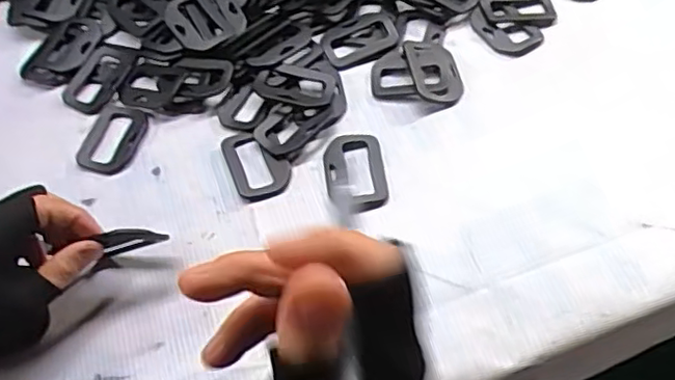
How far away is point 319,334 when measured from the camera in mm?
206

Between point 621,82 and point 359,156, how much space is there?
0.697 feet

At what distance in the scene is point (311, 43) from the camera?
1.772ft

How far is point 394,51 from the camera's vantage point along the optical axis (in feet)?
1.732

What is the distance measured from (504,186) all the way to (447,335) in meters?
0.121

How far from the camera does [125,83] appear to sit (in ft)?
1.754

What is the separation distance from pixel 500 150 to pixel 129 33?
322 millimetres

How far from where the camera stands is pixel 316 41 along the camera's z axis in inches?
21.39

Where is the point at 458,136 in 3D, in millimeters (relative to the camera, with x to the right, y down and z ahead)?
(90, -40, 493)

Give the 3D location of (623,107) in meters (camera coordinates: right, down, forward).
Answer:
(0.216, -0.062, 0.503)

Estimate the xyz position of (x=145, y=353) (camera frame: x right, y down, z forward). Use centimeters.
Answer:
(-12.0, 10.2, 41.7)

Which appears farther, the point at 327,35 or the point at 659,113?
the point at 327,35

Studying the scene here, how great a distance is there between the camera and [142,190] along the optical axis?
48.8cm

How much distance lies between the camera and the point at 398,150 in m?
0.493

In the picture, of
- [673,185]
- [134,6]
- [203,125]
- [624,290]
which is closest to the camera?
[624,290]

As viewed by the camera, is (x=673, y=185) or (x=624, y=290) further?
(x=673, y=185)

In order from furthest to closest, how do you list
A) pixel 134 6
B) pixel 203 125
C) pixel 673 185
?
pixel 134 6 > pixel 203 125 > pixel 673 185

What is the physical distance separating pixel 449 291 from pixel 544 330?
6.2 centimetres

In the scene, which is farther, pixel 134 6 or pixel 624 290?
pixel 134 6

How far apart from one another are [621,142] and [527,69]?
9.4 cm

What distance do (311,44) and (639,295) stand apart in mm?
305

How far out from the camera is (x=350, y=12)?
56.1cm

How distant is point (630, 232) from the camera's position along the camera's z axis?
44.4 cm
